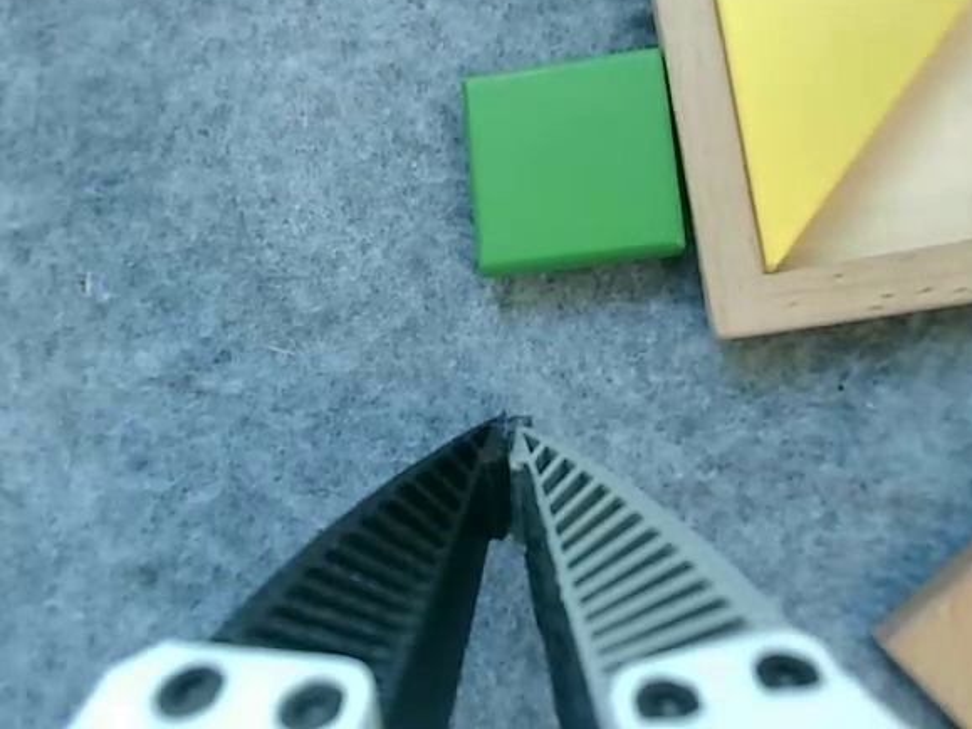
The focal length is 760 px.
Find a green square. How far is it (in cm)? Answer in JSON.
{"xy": [574, 158], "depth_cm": 12.3}
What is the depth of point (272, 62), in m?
0.142
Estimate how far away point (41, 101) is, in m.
0.147
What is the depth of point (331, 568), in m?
0.091
